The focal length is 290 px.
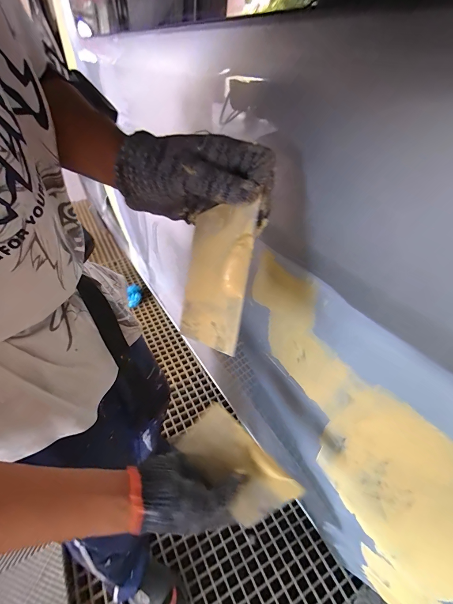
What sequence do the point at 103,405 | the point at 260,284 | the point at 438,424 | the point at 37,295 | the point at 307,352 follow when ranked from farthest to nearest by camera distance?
1. the point at 103,405
2. the point at 260,284
3. the point at 307,352
4. the point at 37,295
5. the point at 438,424

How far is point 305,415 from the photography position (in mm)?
450

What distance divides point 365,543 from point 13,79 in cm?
70.6

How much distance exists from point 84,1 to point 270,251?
104.3cm

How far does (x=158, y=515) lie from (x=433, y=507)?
0.269m

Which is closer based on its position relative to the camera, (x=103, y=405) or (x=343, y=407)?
(x=343, y=407)

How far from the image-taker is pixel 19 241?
10.59 inches

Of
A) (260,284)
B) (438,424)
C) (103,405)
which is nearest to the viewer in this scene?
(438,424)

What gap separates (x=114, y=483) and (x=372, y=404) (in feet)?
0.931

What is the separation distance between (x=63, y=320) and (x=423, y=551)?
51.0 centimetres

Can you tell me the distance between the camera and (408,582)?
14.84 inches

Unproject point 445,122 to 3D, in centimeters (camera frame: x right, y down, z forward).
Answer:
(23.7, -19.4, 31.4)

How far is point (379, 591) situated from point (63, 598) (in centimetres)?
90.1

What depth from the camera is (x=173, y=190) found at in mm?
233

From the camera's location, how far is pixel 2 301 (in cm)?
29.8

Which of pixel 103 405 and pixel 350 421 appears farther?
pixel 103 405

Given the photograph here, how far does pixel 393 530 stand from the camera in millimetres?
354

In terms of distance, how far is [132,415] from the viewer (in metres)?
0.612

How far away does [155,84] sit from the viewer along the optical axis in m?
0.554

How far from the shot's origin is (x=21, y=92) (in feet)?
0.834

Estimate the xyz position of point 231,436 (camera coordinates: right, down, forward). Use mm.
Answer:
(6, 171, 369)

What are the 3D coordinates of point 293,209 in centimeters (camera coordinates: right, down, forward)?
(7.0, -9.6, 30.3)

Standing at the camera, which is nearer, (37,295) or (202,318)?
(202,318)
